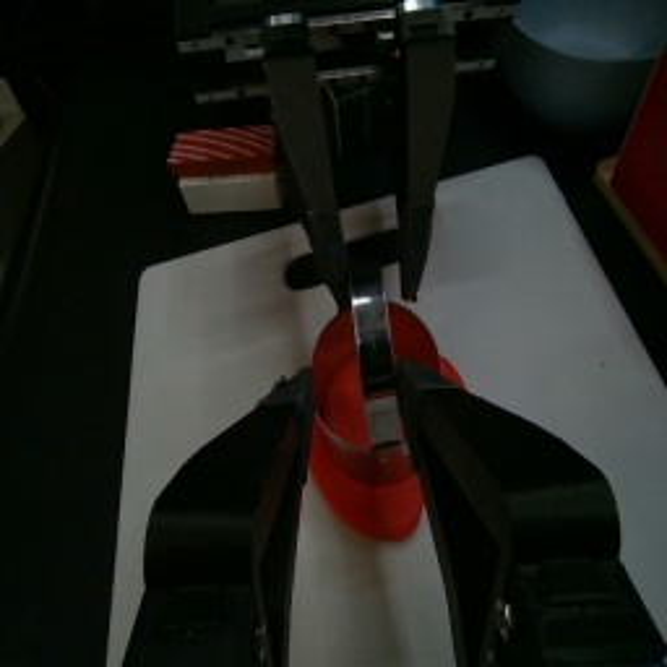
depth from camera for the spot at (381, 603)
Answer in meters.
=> 0.185 m
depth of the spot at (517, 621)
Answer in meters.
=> 0.070 m
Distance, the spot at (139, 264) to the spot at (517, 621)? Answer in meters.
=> 0.304 m
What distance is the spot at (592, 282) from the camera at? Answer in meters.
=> 0.250 m
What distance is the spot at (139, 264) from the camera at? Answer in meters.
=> 0.304 m
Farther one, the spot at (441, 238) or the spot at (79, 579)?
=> the spot at (441, 238)
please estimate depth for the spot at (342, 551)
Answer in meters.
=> 0.196 m
